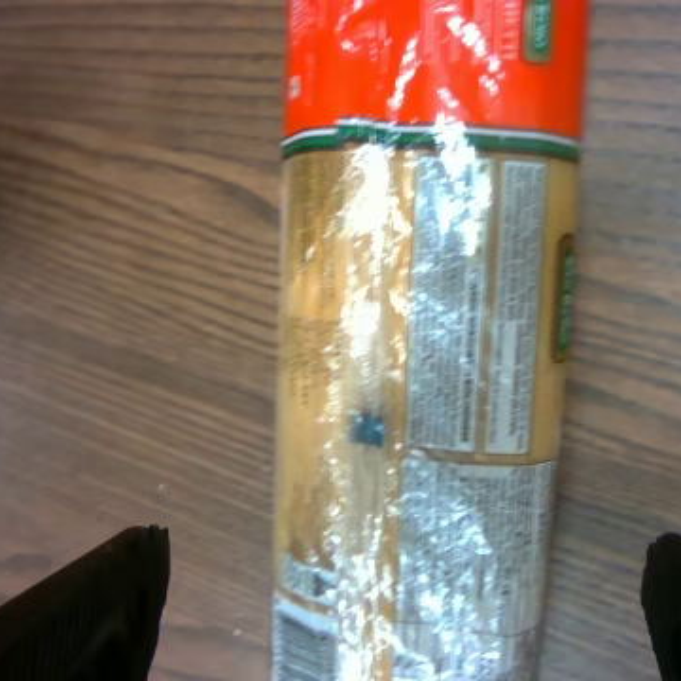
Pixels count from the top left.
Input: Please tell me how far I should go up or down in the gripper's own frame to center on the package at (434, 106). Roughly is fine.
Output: 0.06 meters up.
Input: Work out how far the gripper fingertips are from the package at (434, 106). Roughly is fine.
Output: Roughly 0.11 meters.
